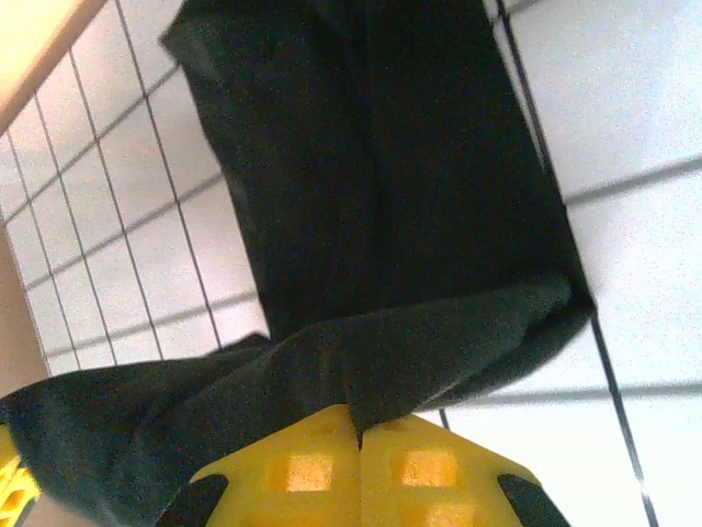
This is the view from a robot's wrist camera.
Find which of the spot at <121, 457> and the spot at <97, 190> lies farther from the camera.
spot at <97, 190>
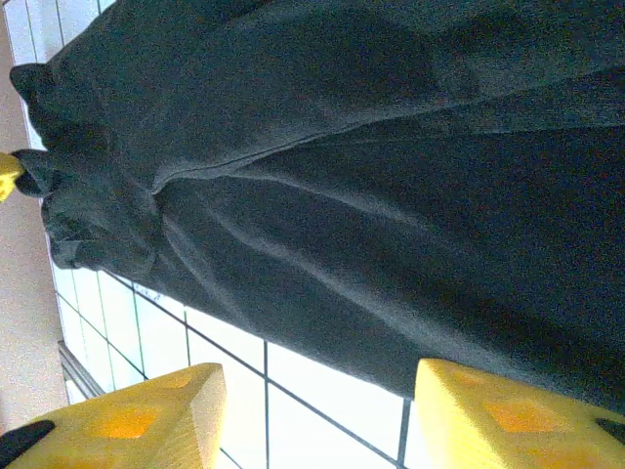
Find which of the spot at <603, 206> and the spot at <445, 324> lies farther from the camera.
spot at <445, 324>
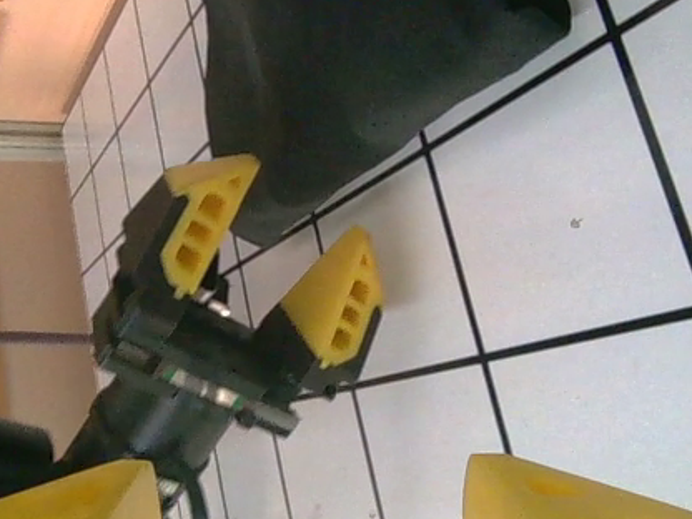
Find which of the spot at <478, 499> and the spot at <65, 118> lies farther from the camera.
spot at <65, 118>
